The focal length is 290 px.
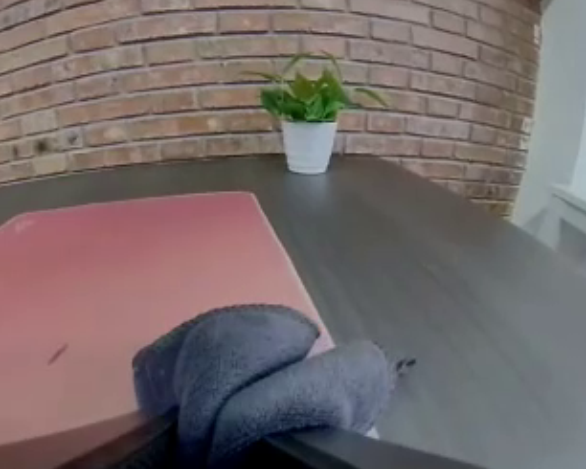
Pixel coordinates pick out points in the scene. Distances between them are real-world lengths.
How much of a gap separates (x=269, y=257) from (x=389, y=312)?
11.4cm

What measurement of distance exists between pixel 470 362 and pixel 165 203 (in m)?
0.389

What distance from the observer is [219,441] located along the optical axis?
0.074 meters

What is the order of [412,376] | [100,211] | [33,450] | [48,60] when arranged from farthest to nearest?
[48,60], [100,211], [412,376], [33,450]

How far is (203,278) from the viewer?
0.228 metres

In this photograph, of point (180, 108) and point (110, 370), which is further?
point (180, 108)

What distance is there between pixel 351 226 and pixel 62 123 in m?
0.718

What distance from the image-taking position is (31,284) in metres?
0.191

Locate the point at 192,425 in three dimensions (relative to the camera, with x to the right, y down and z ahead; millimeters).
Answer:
(-30, 62, 77)

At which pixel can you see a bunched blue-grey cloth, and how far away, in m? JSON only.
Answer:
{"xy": [249, 374], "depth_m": 0.089}

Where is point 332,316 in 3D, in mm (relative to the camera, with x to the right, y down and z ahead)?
(29, 57, 202)

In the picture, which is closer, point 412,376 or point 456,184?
point 412,376

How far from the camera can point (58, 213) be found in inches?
13.66

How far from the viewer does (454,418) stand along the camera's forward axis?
0.137 m

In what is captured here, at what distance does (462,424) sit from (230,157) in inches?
26.25

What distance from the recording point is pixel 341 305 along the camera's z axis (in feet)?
0.701

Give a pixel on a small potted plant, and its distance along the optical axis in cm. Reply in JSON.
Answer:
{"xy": [311, 111], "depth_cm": 52.6}

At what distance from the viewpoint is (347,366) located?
0.100 metres

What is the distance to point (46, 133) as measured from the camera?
55.1 cm
